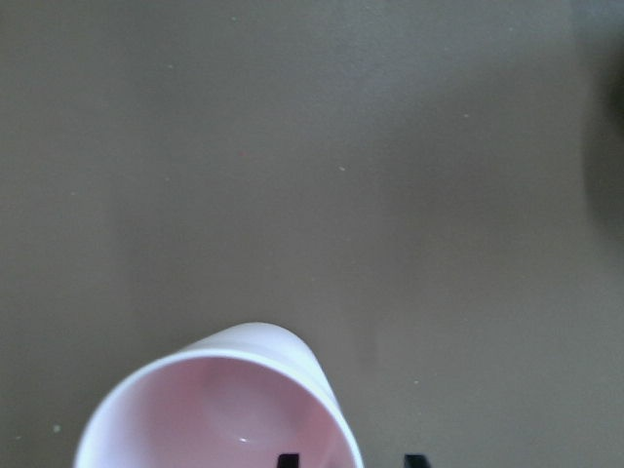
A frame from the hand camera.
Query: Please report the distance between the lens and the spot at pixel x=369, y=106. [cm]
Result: That's 19.8 centimetres.
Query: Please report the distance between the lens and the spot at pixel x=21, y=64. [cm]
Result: That's 19.9 centimetres.
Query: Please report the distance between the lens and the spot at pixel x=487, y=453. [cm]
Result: That's 20.0 centimetres.
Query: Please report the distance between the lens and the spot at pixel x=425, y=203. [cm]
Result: That's 19.8 centimetres.
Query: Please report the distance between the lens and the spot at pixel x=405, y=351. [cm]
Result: That's 20.0 centimetres.
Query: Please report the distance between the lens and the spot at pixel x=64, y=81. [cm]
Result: That's 19.9 centimetres.
